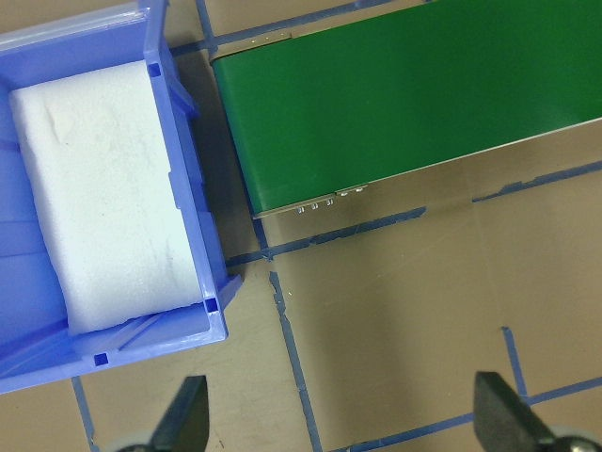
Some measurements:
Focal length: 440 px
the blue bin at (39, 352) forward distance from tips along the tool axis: 23.3 centimetres
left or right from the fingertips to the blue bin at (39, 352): left
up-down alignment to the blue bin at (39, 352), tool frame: down: 8.3 centimetres
